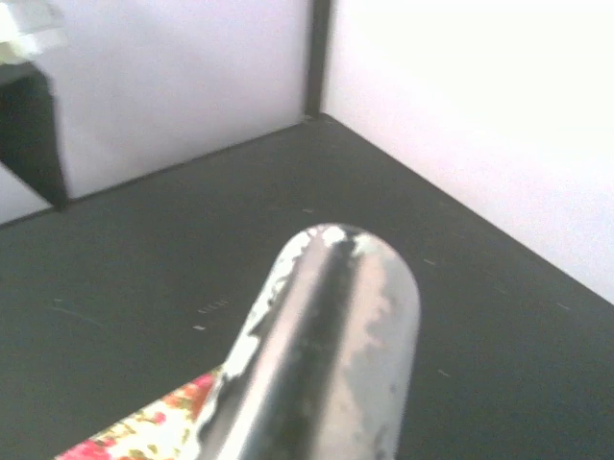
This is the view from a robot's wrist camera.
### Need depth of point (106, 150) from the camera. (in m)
About 0.617m.

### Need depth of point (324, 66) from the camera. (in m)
About 0.762m.

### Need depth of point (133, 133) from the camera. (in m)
About 0.630m.

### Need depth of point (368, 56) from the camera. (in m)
About 0.679m.

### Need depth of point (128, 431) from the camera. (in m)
About 0.344m.

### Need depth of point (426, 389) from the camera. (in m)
About 0.403m.

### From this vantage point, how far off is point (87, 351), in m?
About 0.402m.

